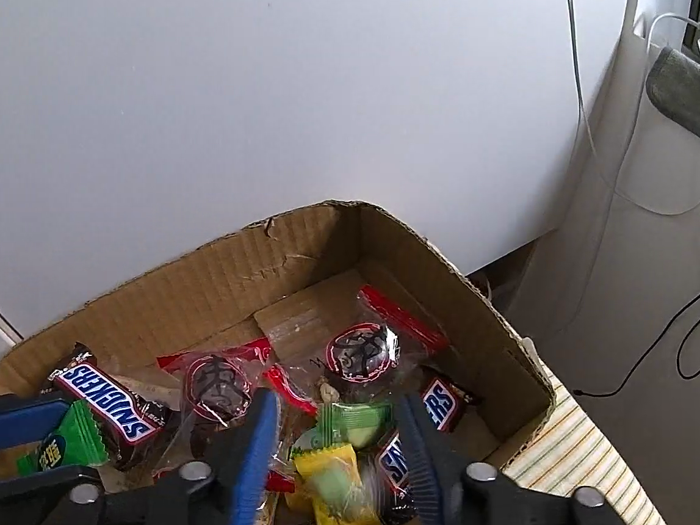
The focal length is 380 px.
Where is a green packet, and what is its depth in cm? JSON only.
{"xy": [356, 425], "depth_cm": 16.9}
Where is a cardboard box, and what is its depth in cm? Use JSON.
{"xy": [258, 273], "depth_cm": 22.5}
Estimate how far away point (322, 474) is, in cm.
14.9
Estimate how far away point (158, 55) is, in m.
0.13
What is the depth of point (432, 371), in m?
0.19
